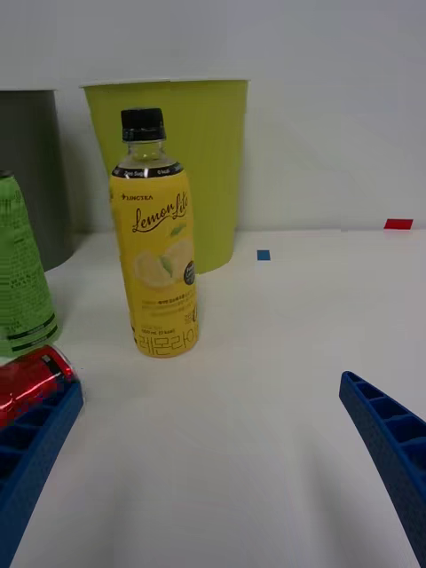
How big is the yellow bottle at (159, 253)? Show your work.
Actual span ~ 20.6 cm
Opposite edges: (135, 107), (176, 355)
Span in pixels = sqrt((176 - 135)**2 + (355 - 107)**2) = 251 px
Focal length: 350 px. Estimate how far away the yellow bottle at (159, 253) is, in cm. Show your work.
Distance from the camera = focal length * actual span / span in pixels = 350 * 20.6 / 251 = 28.7 cm
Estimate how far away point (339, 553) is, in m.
0.183
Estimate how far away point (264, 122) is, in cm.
52.2
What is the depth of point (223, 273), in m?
0.470
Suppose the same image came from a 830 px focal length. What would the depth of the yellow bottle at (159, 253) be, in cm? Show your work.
Distance from the camera = focal length * actual span / span in pixels = 830 * 20.6 / 251 = 68.1 cm
